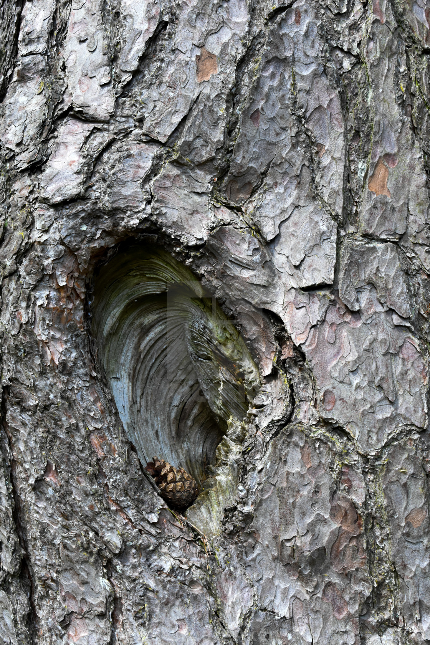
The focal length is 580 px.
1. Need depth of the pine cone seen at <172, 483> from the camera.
Roughly 54.9 centimetres from the viewpoint.
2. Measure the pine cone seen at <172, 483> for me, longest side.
I'd say 5.5 centimetres.
